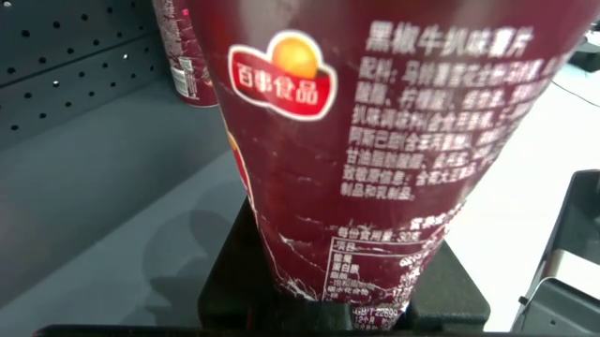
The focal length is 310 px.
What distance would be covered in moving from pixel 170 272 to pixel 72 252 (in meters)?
0.072

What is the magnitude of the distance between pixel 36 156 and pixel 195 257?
0.572ft

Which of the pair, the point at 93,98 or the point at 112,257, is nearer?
the point at 112,257

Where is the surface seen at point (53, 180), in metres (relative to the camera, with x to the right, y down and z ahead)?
(-0.206, 0.005, 0.259)

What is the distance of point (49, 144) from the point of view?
28.2 cm

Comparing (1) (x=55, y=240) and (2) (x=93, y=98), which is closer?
(1) (x=55, y=240)

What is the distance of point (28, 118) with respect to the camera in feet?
0.915

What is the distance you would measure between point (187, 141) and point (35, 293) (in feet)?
0.558

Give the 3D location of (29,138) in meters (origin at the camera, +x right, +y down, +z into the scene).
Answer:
(-0.247, -0.033, 0.282)

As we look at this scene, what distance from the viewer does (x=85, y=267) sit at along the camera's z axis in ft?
0.720

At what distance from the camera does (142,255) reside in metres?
0.232

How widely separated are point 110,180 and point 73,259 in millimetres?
74

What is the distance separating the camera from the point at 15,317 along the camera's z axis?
0.193 meters

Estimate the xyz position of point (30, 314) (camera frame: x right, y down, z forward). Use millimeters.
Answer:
(-170, 89, 196)

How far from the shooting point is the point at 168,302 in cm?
21.3

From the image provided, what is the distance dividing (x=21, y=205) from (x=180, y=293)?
147mm

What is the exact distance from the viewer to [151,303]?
0.211 meters

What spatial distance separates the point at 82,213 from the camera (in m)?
0.245

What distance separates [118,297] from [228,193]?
11.5 cm

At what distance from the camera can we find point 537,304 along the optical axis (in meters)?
0.376

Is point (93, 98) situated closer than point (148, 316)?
No
